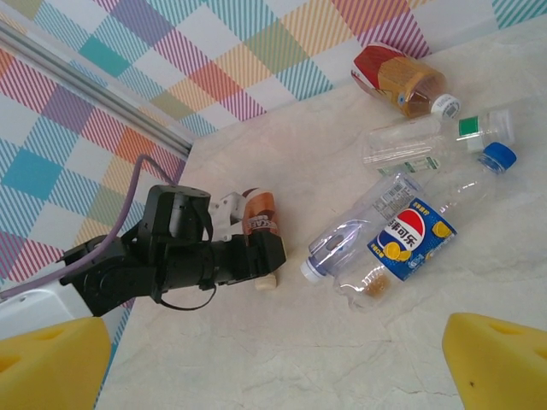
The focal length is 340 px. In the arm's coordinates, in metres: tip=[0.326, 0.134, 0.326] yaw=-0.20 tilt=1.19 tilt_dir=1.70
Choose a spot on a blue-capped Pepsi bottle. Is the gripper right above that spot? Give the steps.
Blue-capped Pepsi bottle: pixel (367, 262)
Where the gripper would land: (499, 405)
Gap right in the image ≈ -0.080 m
Gap up in the image ≈ 0.149 m
Image right, in the arm's axes = (cos(yaw), sin(yaw)) = (cos(-0.20), sin(-0.20)) = (0.980, -0.199)
Image up, in the arm's axes = (-sin(yaw), cos(yaw)) = (0.199, 0.980)
Move = gap right * image right + gap up * image up = -0.080 * (0.980, -0.199) + 0.149 * (0.199, 0.980) = (-0.049, 0.162) m
New position = tip + move = (0.326, 0.134) + (-0.049, 0.162) = (0.277, 0.296) m
Distance to move = sqrt((-0.049)^2 + 0.162^2) = 0.169 m
Lined up (within 0.02 m)? 0.169 >= 0.02, so no
